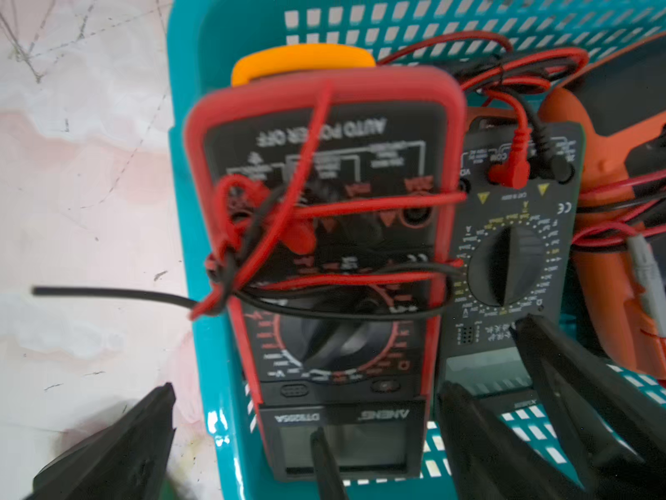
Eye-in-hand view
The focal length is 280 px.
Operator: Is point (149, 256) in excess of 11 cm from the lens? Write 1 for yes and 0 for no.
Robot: 1
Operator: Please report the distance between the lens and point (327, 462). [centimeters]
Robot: Looks like 9.8 cm.
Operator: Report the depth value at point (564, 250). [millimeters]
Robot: Depth: 163 mm.
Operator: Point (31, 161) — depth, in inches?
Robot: Roughly 7.8 in from the viewpoint.
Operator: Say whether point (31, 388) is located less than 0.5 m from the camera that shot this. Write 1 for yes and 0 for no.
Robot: 1
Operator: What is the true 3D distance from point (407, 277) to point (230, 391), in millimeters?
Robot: Around 101 mm, point to point.
